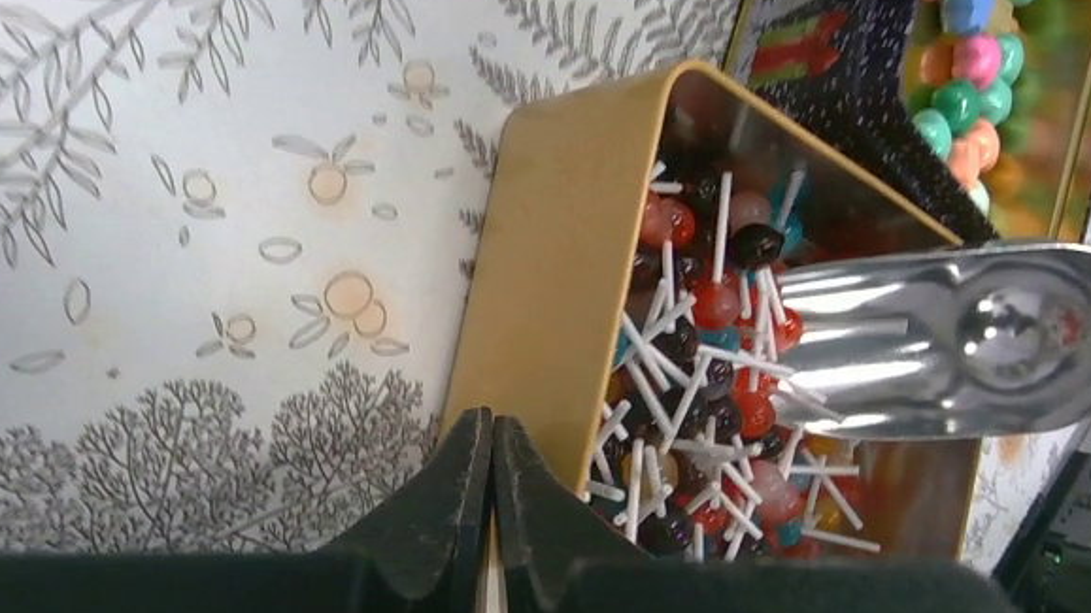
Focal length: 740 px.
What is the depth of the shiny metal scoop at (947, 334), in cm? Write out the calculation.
Real size ≈ 5.7 cm
Edge pixels: (944, 252), (951, 437)
Size in pixels = sqrt((951 - 944)^2 + (437 - 252)^2) = 185 px
Depth = focal length * real size / size in pixels = 740 * 5.7 / 185 = 22.8 cm
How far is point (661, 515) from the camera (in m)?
0.194
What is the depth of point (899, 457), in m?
0.256
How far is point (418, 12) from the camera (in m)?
0.165
